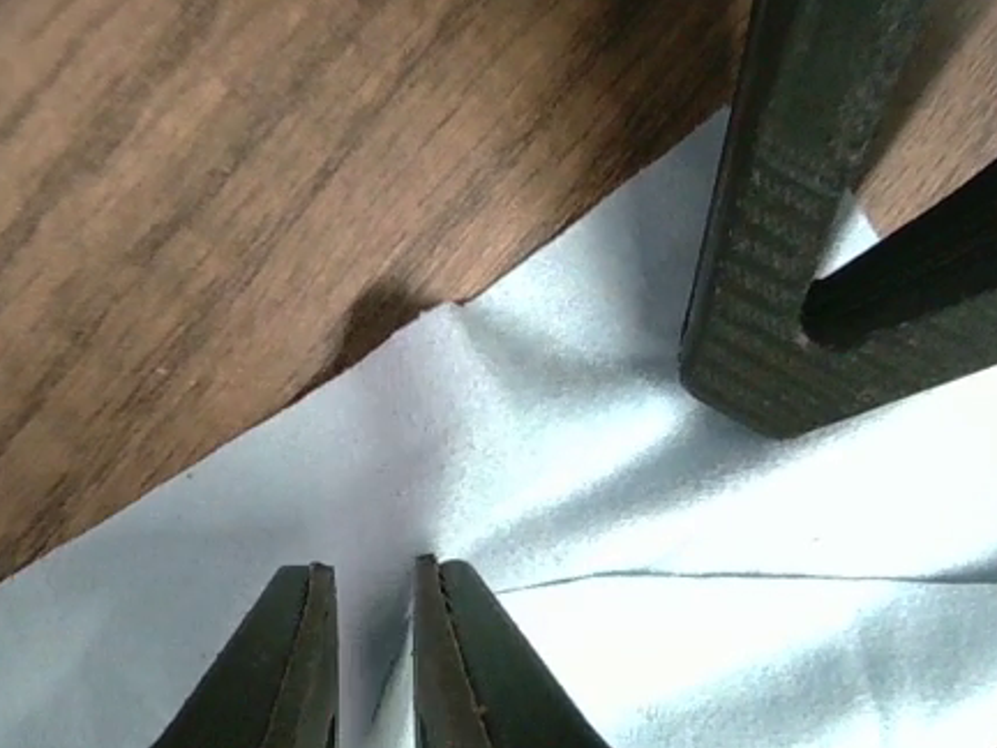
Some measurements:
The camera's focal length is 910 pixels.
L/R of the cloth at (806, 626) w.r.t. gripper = right
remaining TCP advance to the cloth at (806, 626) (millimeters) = 17
